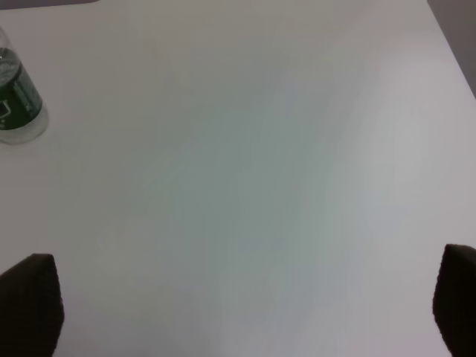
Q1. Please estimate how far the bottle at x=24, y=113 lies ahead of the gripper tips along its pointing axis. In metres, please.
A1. ~0.260 m

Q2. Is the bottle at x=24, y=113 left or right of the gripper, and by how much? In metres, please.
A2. 0.175 m left

